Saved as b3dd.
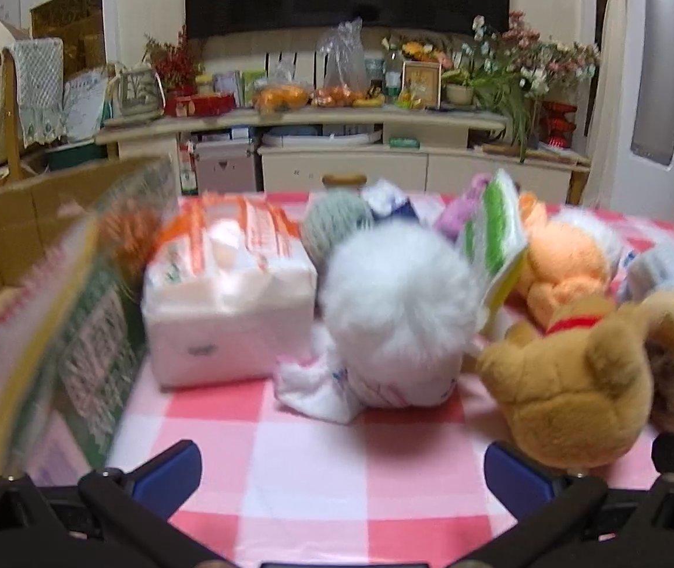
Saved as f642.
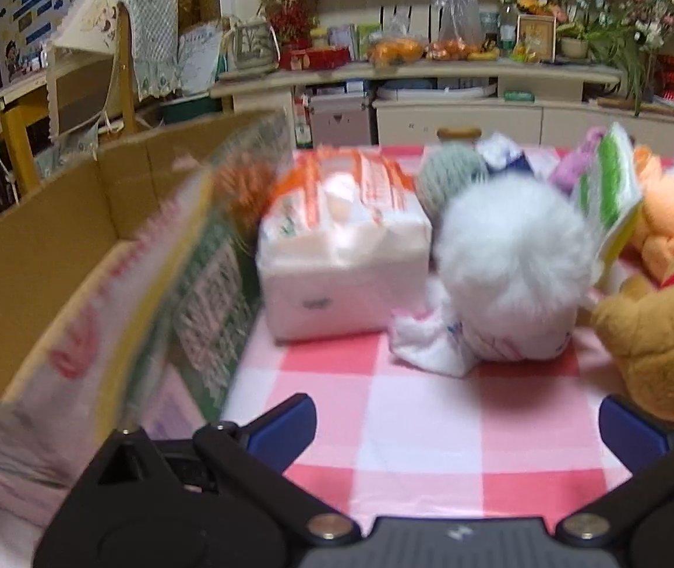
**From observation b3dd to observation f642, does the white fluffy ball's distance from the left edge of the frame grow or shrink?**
grow

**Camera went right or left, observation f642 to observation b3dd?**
right

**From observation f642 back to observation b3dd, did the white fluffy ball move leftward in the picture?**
yes

